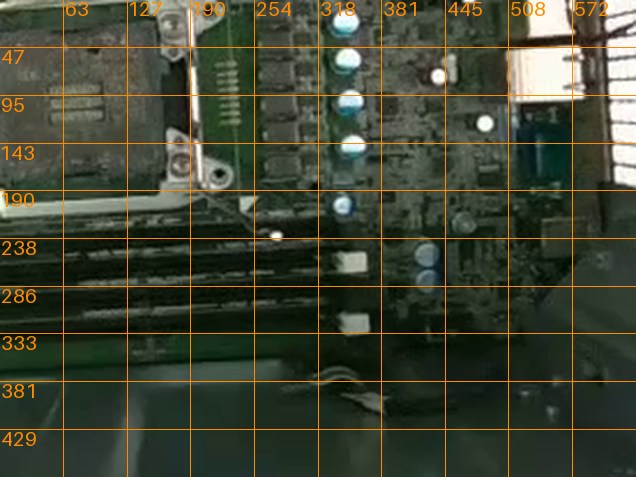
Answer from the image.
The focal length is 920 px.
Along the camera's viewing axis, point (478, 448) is 243 millimeters out.
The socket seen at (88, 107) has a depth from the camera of 300 millimeters.
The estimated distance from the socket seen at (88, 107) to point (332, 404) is 124 millimeters.
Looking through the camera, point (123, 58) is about 299 millimeters away.
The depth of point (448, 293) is 329 millimeters.
